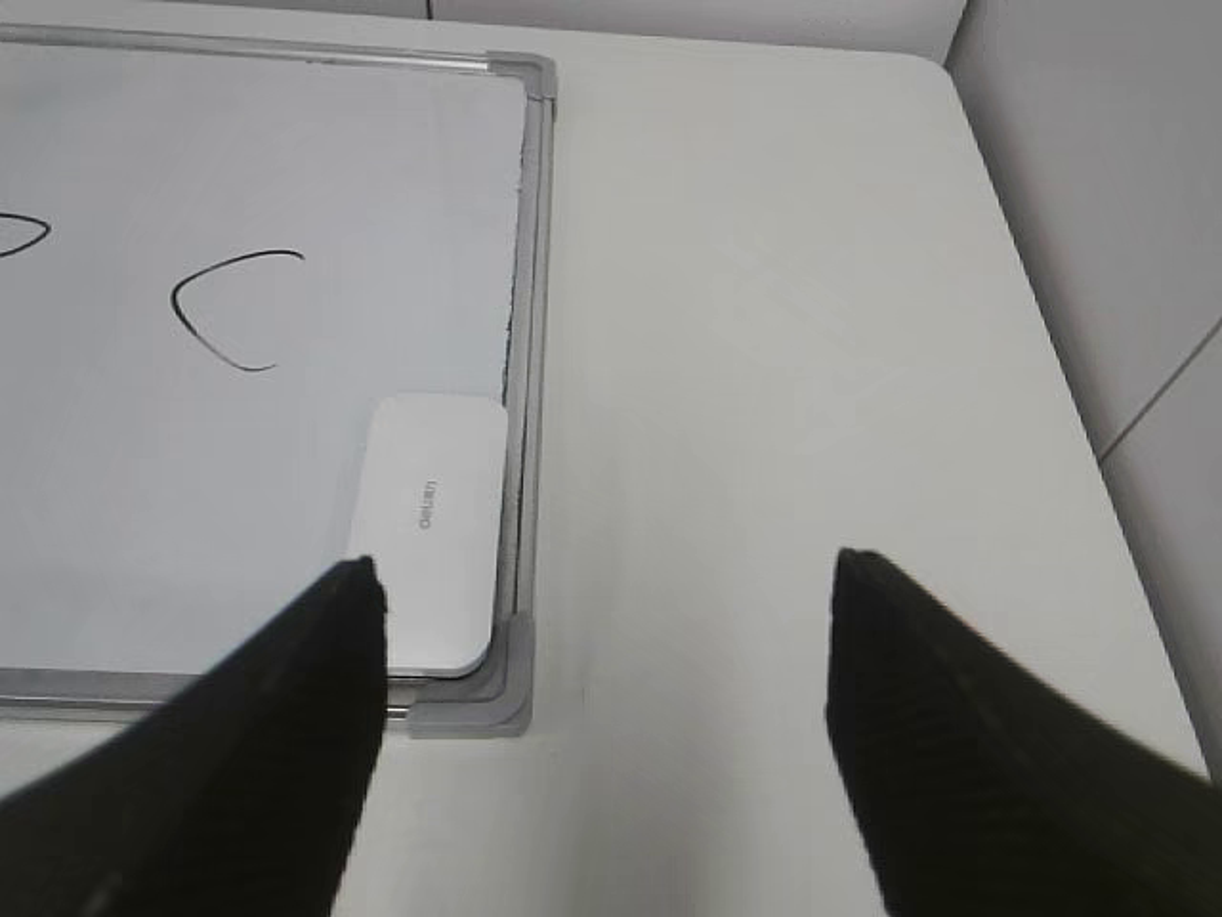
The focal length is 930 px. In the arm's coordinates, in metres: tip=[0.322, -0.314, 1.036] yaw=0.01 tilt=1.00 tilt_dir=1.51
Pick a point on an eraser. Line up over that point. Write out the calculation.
Eraser: pixel (436, 533)
Spot straight below the gripper: (518, 890)
Gap right in the picture ≈ -0.041 m
Gap up in the picture ≈ 0.129 m
Picture right, in the arm's axes = (cos(yaw), sin(yaw)) = (cos(0.01), sin(0.01)) = (1.000, 0.010)
Picture up, in the arm's axes = (-sin(yaw), cos(yaw)) = (-0.010, 1.000)
Move = gap right * picture right + gap up * picture up = -0.041 * (1.000, 0.010) + 0.129 * (-0.010, 1.000) = (-0.042, 0.129) m
New position = tip + move = (0.322, -0.314) + (-0.042, 0.129) = (0.280, -0.185) m
Length of the move = sqrt((-0.042)^2 + 0.129^2) = 0.136 m
Lined up before moving (within 0.02 m)? 0.136 >= 0.02, so no
